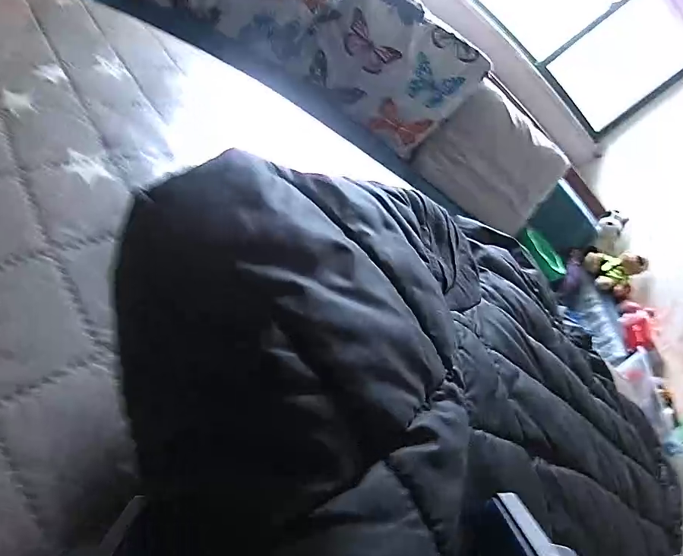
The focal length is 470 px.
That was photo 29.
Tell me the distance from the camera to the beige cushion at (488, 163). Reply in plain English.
Roughly 1.91 m.
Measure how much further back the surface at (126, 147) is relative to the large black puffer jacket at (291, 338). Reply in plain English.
0.16 m.
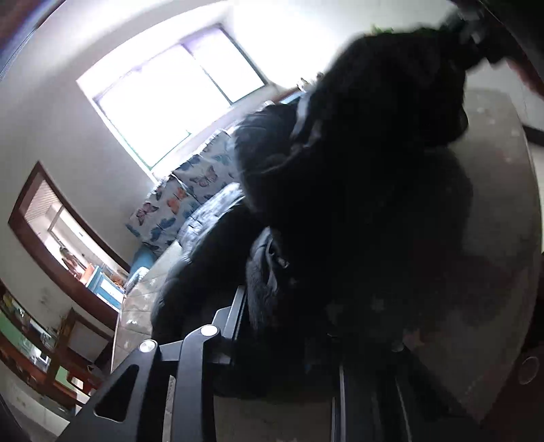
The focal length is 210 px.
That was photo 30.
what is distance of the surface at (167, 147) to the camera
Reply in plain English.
About 2.42 m from the camera.
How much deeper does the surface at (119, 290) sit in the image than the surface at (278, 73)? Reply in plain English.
Looks like 0.41 m.
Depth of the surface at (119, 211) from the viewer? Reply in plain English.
I'd say 1.68 m.
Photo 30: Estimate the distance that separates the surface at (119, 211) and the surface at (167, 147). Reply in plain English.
Around 1.22 m, point to point.
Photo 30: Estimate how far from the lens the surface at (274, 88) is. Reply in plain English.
Around 2.68 m.
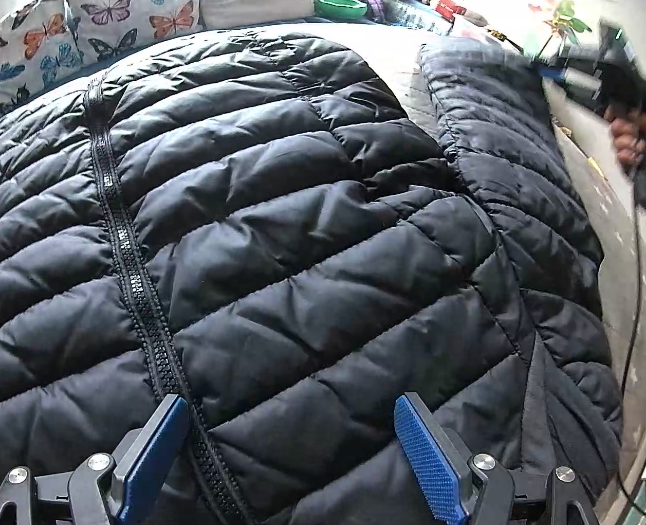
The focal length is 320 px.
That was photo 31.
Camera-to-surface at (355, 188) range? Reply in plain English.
It's roughly 0.17 m from the lens.
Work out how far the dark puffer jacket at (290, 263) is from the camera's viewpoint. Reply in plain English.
That's 0.14 m.
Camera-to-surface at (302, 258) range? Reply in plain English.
0.14 m, roughly.
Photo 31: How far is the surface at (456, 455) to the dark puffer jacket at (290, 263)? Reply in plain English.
Close to 0.10 m.
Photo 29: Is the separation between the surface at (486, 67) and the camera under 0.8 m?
Nope.
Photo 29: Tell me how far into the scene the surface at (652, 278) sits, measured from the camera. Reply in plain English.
Somewhere near 2.17 m.
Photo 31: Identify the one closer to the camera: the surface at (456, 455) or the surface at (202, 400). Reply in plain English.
The surface at (456, 455) sits closer.
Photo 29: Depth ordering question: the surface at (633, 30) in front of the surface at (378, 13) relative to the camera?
Nope.
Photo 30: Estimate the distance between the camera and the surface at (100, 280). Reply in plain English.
2.38 m.
